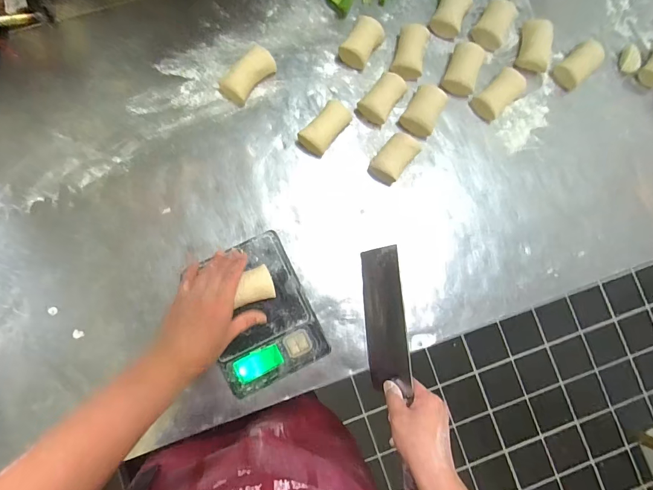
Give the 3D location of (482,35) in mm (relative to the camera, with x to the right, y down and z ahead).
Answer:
(261, -352, 605)

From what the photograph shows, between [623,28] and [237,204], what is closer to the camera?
[237,204]

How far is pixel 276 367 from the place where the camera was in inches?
20.36

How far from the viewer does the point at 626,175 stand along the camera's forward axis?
615mm

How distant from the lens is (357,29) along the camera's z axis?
57.2 centimetres

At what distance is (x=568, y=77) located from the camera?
0.613 meters

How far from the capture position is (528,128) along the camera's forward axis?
0.610m

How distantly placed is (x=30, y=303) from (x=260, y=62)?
0.502 meters

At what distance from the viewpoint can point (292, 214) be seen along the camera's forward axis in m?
0.561

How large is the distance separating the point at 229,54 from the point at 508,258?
0.569m

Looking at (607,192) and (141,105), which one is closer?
(141,105)

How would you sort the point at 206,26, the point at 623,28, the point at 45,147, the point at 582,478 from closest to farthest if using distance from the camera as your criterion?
the point at 45,147 → the point at 206,26 → the point at 623,28 → the point at 582,478

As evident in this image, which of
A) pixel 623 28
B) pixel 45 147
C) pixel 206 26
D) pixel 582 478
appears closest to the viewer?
pixel 45 147

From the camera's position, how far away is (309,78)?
0.583 meters

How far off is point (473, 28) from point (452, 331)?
1.671ft

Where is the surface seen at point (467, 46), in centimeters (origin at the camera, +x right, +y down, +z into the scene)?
(23.2, -32.8, 59.3)

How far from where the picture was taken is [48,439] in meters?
0.297

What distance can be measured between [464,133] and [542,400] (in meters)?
1.139

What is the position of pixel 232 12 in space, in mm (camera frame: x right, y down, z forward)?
(-158, -390, 589)

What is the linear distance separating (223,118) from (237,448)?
0.479m

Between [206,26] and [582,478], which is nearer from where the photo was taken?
[206,26]

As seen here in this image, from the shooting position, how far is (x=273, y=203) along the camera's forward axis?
559mm

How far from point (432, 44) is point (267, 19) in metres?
0.280
